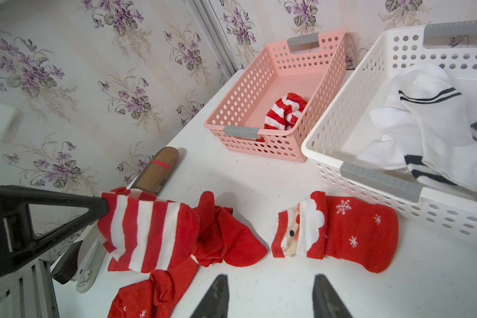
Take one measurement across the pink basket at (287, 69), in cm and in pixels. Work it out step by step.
Physical size: about 29.7 cm
Edge pixels: (249, 153), (303, 35)
Apparent size = sqrt((303 - 249)^2 + (153 - 35)^2) = 130 px
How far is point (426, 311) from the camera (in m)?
0.215
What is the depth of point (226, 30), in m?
0.697
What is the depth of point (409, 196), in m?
0.209
